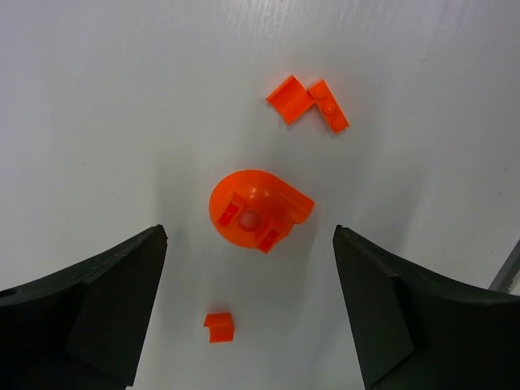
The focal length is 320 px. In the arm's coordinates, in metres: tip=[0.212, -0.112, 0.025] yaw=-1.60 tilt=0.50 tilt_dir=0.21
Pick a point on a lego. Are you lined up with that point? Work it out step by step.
Lego: pixel (255, 209)
Where the gripper would land: (253, 220)
Error right in the image ≈ 0.001 m
Error up in the image ≈ 0.006 m
Image right, in the arm's axes = (cos(yaw), sin(yaw)) = (cos(-1.60), sin(-1.60)) = (-0.029, -1.000)
Image up, in the arm's axes = (-sin(yaw), cos(yaw)) = (1.000, -0.029)
Move = error right · image right + error up · image up = 0.001 · (-0.029, -1.000) + 0.006 · (1.000, -0.029) = (0.006, -0.001) m
Goal = tip + move = (0.212, -0.112) + (0.006, -0.001) = (0.218, -0.113) m
Length of the move = √(0.006² + (-0.001)²) = 0.006 m
Lined up (within 0.02 m)? 0.006 < 0.02, so yes
